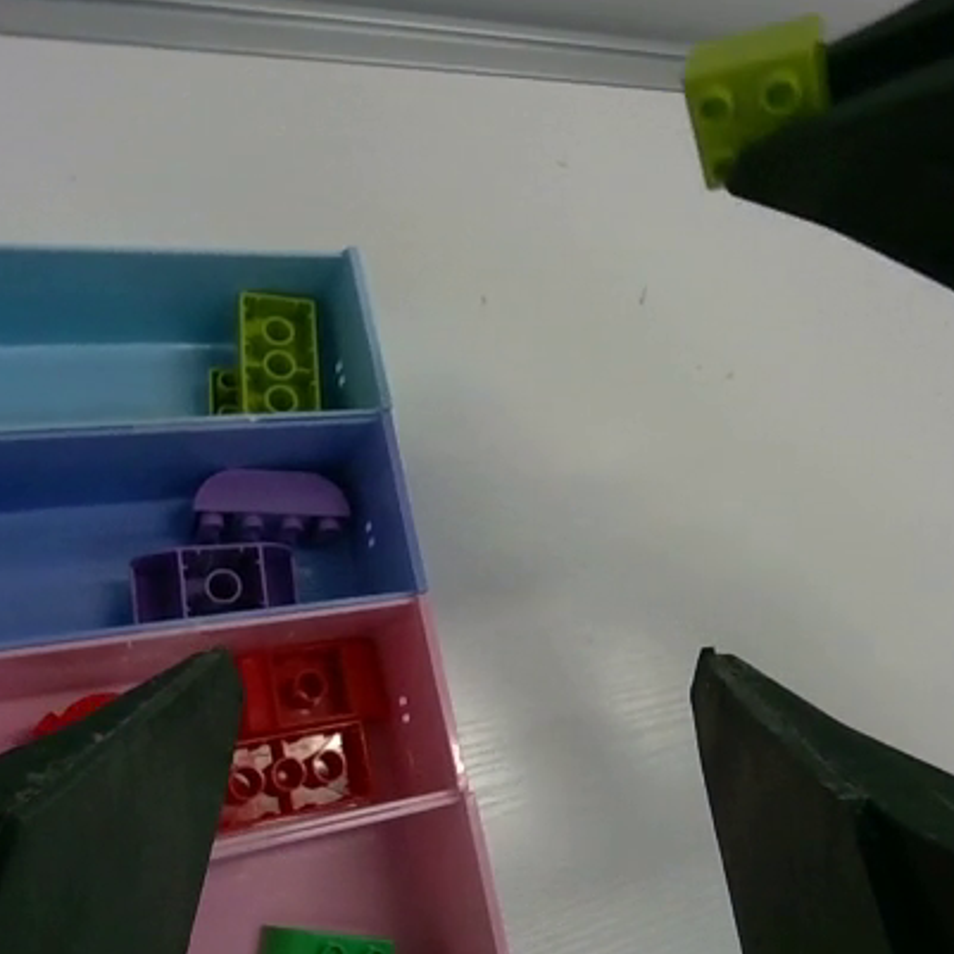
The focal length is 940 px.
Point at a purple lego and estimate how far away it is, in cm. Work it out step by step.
Location: (239, 576)
Endpoints: (131, 588), (292, 572)
Span in the image = √((292 − 131)² + (588 − 572)²) = 162 px
Physical span ≈ 6.1 cm
Distance = focal length × physical span / span in the image = 940 × 6.1 / 162 = 35.4 cm
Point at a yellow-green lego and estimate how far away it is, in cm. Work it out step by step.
Location: (762, 79)
Endpoints: (692, 120), (826, 85)
Span in the image = √((826 − 692)² + (120 − 85)²) = 138 px
Physical span ≈ 3.2 cm
Distance = focal length × physical span / span in the image = 940 × 3.2 / 138 = 21.8 cm
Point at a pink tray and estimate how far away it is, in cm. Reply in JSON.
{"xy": [396, 869], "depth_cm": 38.1}
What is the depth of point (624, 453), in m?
0.496
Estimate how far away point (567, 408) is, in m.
0.492
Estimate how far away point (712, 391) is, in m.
0.534
